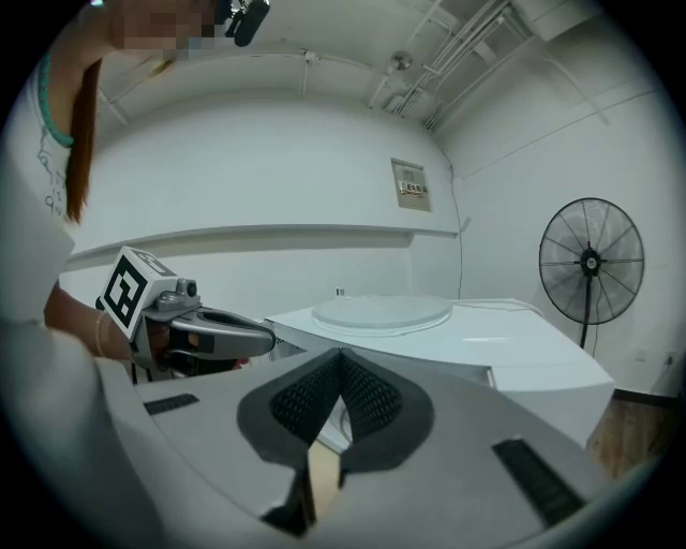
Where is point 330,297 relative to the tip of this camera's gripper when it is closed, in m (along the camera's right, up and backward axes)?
(-0.100, -0.169, -1.182)

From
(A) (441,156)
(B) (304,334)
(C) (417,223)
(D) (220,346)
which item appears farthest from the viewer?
(A) (441,156)

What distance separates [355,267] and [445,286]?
3.225 ft

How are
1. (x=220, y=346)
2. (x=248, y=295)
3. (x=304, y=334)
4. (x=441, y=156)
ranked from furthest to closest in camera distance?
(x=441, y=156) > (x=248, y=295) > (x=304, y=334) > (x=220, y=346)

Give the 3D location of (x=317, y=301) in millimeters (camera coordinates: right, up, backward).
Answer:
(-207, -252, -1257)

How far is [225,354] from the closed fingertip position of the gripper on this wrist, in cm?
10.0

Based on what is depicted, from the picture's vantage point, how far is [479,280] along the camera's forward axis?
135.6 cm

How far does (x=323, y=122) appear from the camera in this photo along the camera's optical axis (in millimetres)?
1196

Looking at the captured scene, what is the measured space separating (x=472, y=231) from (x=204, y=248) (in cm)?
247.5

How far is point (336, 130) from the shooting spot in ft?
4.034

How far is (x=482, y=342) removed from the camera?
118 mm

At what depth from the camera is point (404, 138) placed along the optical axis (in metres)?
1.467

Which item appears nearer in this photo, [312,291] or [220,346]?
[220,346]

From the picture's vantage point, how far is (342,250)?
133.8 cm

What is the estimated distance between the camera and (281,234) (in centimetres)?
120.2

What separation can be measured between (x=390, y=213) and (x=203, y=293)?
1.652m

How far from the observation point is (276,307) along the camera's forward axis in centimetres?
116.2

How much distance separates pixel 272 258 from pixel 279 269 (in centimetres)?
9.6

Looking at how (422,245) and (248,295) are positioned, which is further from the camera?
(422,245)

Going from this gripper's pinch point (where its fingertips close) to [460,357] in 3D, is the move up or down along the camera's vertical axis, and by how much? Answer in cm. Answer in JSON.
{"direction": "down", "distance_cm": 2.3}

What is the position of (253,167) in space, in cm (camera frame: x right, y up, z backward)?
(-68.7, 77.8, -101.7)

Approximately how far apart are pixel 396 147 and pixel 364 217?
954mm

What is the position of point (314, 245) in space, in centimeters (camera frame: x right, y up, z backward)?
(-23.5, 20.1, -127.4)

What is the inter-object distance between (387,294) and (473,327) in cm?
131.7

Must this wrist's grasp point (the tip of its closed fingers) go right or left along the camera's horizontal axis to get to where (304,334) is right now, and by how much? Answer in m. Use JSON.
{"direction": "left", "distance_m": 0.049}

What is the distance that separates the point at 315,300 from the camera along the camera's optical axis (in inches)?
49.34

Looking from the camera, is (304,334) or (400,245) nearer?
(304,334)
